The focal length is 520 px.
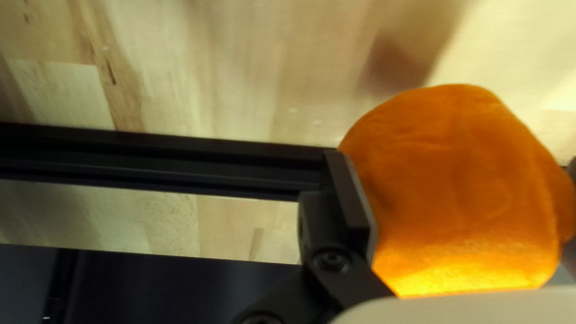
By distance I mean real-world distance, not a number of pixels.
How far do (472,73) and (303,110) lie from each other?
2.60 inches

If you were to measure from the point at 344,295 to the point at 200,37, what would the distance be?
12.0 centimetres

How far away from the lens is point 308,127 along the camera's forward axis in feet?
0.762

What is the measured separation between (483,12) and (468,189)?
2.72 inches

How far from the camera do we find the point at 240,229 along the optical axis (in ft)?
1.081

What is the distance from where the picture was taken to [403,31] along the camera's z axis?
0.601ft

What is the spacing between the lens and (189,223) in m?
0.323

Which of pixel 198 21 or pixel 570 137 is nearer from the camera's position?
pixel 198 21

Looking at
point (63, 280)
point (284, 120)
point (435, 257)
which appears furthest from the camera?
point (63, 280)

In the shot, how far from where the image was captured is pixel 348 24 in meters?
0.181

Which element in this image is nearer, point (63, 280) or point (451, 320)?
point (451, 320)

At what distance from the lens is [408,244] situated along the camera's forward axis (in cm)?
13.6

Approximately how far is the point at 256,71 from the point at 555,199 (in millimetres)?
110

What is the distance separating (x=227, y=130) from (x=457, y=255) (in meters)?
0.129

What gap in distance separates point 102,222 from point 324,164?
22.9cm

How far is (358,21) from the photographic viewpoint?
179 millimetres

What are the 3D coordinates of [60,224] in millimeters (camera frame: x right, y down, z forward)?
(-149, 41, 329)

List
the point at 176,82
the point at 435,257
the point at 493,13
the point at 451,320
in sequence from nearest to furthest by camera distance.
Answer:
1. the point at 451,320
2. the point at 435,257
3. the point at 493,13
4. the point at 176,82

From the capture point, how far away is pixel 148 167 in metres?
0.232

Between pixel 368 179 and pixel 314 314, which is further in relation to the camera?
pixel 368 179

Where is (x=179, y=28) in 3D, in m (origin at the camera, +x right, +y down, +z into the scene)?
(-0.038, -0.047, 0.182)

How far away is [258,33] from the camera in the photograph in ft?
0.603

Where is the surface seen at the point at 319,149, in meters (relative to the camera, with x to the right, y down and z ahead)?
(0.014, -0.006, 0.247)
